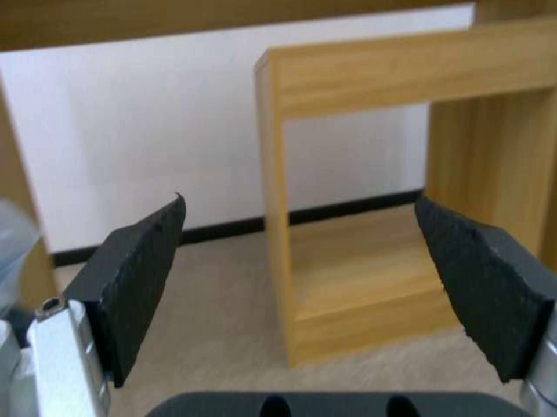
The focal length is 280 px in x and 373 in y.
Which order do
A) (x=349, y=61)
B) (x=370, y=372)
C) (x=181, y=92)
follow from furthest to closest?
1. (x=181, y=92)
2. (x=370, y=372)
3. (x=349, y=61)

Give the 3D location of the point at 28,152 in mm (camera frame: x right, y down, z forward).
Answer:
(-917, -155, 1020)

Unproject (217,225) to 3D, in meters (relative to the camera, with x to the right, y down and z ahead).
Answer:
(-0.262, 0.053, 1.189)

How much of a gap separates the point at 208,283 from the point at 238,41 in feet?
2.202

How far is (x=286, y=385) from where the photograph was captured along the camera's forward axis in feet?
1.897

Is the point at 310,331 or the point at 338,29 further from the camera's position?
the point at 338,29

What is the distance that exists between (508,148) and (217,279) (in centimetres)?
83.9

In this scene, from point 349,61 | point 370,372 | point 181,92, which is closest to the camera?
point 349,61

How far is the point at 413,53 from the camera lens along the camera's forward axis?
49.2 cm

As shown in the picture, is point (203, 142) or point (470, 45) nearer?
point (470, 45)

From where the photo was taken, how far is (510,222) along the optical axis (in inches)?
25.76

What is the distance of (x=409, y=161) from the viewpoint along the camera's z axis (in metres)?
1.243

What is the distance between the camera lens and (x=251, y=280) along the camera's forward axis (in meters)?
0.911

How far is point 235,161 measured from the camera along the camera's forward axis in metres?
1.149

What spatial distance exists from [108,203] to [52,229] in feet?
0.747

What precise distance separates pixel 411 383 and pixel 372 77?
44.8cm

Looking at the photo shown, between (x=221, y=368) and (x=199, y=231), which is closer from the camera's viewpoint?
(x=221, y=368)

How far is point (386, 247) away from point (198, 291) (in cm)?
57.7

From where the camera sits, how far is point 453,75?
0.511 metres

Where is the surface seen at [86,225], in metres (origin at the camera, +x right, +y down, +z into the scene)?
(-0.767, 0.051, 1.108)

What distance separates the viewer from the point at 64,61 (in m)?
0.975

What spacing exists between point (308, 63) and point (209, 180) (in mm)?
762

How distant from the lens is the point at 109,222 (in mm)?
1120
